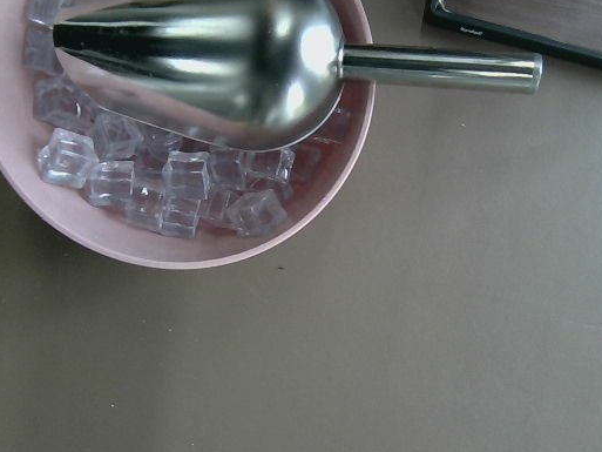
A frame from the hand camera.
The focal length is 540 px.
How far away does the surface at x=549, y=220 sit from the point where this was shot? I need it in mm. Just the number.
391
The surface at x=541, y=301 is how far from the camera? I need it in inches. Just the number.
15.3
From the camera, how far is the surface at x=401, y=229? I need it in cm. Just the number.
38.2
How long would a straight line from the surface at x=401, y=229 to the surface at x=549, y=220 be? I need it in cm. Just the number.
11.0
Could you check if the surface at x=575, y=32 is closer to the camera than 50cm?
yes
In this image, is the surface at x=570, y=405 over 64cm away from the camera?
no
